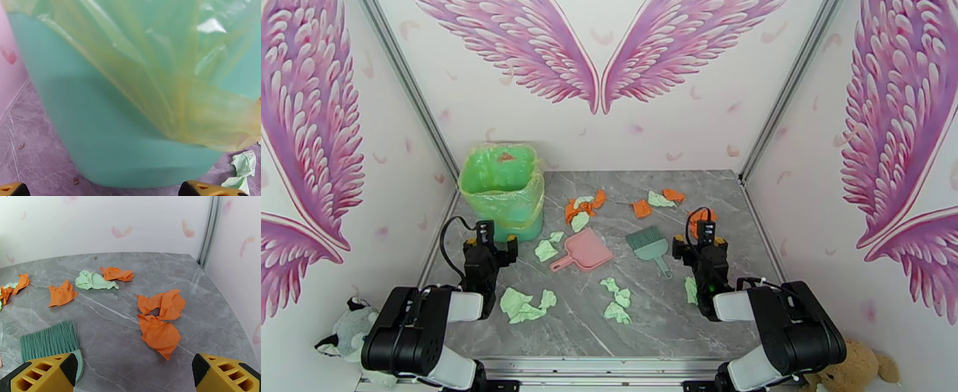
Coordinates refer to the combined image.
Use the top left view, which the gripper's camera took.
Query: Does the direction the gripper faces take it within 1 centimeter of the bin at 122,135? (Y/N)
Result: N
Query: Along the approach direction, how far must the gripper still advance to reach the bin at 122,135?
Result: 2.4 centimeters
